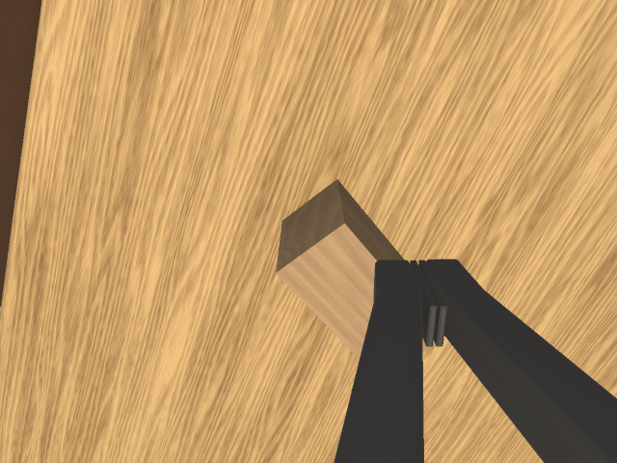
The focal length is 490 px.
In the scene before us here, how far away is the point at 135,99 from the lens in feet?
0.932

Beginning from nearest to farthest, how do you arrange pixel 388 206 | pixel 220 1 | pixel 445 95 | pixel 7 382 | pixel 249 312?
pixel 220 1 < pixel 445 95 < pixel 388 206 < pixel 249 312 < pixel 7 382

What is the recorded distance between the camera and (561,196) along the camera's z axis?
1.015 feet

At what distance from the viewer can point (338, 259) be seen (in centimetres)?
25.2

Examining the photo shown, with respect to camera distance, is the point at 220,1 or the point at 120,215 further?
the point at 120,215

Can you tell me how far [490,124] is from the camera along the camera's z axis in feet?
0.952

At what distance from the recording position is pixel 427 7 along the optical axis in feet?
0.864

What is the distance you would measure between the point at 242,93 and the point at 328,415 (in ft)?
0.832

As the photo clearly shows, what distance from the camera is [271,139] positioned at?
29.4 centimetres

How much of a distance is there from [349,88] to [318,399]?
23.5 cm

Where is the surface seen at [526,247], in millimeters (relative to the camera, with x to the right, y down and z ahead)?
(144, 11, 325)

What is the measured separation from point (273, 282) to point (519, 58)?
0.203m

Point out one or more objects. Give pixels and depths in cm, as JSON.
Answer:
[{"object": "block", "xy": [335, 261], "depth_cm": 25.3}]

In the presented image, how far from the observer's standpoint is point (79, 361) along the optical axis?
0.365m

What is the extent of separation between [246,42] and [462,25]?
0.118 m

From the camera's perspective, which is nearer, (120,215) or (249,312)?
(120,215)

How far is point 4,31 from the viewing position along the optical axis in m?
0.767

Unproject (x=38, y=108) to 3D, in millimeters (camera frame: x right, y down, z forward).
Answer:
(-158, -72, 286)
